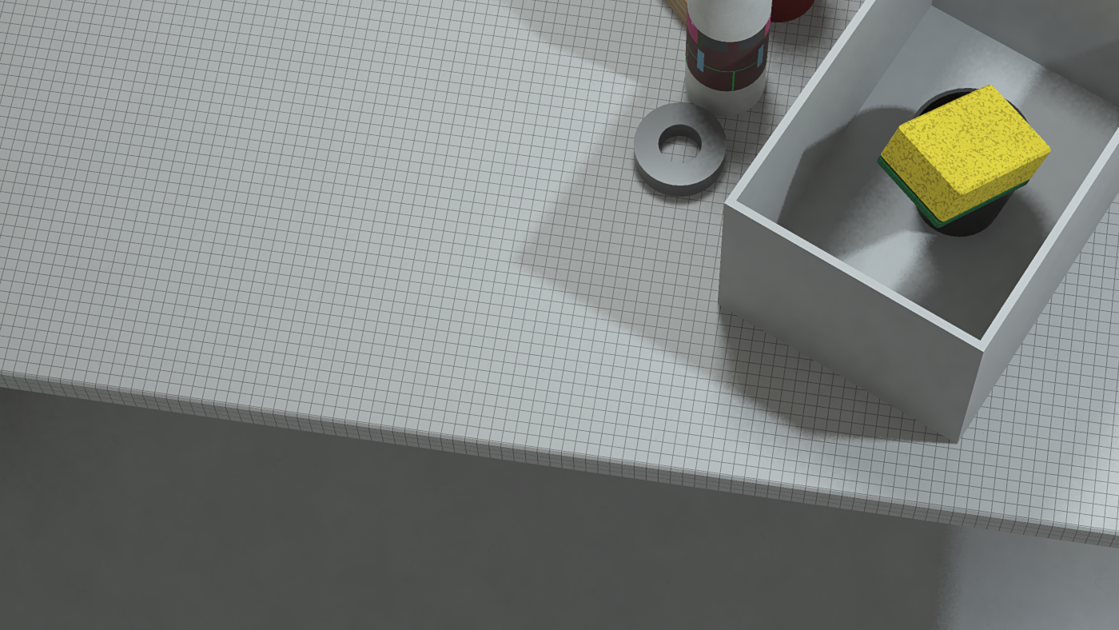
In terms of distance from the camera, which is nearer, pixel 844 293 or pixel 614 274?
pixel 844 293

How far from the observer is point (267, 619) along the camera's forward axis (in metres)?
2.65

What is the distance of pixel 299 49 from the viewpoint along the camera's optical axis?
2.19m

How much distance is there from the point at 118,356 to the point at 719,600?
759mm

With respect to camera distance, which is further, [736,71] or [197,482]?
[197,482]

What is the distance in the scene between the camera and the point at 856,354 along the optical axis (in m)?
2.03

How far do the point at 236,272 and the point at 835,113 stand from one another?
1.479ft

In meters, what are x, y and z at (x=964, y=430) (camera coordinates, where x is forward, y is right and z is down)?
(2.050, 0.286, 0.082)

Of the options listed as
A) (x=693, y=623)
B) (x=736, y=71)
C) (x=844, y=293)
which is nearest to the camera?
(x=844, y=293)

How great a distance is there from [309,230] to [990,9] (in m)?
0.53

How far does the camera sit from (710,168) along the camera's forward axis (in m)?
2.12

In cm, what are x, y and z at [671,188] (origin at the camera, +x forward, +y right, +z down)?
(212.5, 8.2, -9.3)

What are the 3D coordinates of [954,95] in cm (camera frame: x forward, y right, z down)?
(206.6, 28.1, -15.6)

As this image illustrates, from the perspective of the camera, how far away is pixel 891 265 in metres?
2.11

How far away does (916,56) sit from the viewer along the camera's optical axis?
7.134ft

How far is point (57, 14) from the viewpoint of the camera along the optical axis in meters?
2.21

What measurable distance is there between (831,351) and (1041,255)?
0.19 m

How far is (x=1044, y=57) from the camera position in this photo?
2.16 meters

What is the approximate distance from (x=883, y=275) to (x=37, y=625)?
0.95 metres

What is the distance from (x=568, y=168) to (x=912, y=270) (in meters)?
0.26

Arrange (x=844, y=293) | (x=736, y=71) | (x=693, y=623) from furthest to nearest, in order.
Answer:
(x=693, y=623) → (x=736, y=71) → (x=844, y=293)

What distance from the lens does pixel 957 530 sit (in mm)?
2672

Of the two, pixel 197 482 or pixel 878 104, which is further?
pixel 197 482
